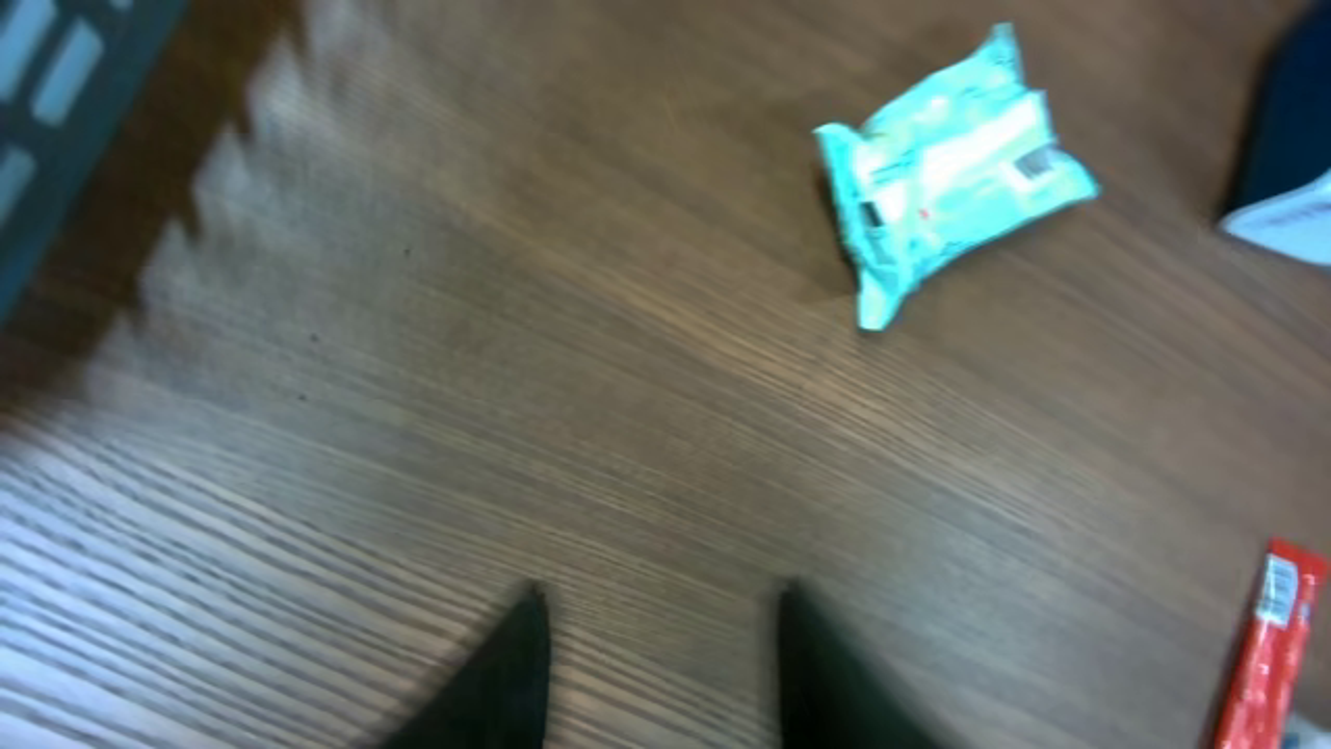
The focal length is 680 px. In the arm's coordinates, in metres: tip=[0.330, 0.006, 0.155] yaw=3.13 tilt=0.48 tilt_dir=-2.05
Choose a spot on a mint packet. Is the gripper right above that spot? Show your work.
Mint packet: pixel (949, 173)
Going straight down, the gripper lands at: (565, 447)
Offset right in the picture ≈ 0.146 m
Offset up in the picture ≈ 0.109 m
Picture right, in the arm's axes = (cos(yaw), sin(yaw)) = (cos(3.13), sin(3.13)) = (-1.000, 0.012)
Picture up, in the arm's axes = (-sin(yaw), cos(yaw)) = (-0.012, -1.000)
Move = offset right × picture right + offset up × picture up = 0.146 × (-1.000, 0.012) + 0.109 × (-0.012, -1.000) = (-0.147, -0.107) m
Goal = tip + move = (0.330, 0.006) + (-0.147, -0.107) = (0.183, -0.101) m
Length of the move = √((-0.147)² + (-0.107)²) = 0.182 m
Lined up (within 0.02 m)? 0.182 ≥ 0.02, so no
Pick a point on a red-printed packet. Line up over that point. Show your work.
Red-printed packet: pixel (1296, 569)
Going straight down, the gripper lands at: (565, 447)
Offset right in the picture ≈ 0.384 m
Offset up in the picture ≈ -0.074 m
Picture right, in the arm's axes = (cos(yaw), sin(yaw)) = (cos(3.13), sin(3.13)) = (-1.000, 0.012)
Picture up, in the arm's axes = (-sin(yaw), cos(yaw)) = (-0.012, -1.000)
Move = offset right × picture right + offset up × picture up = 0.384 × (-1.000, 0.012) + (-0.074) × (-0.012, -1.000) = (-0.383, 0.079) m
Goal = tip + move = (0.330, 0.006) + (-0.383, 0.079) = (-0.053, 0.085) m
Length of the move = √((-0.383)² + 0.079²) = 0.391 m
Lined up before the move (within 0.02 m)? 0.391 ≥ 0.02, so no
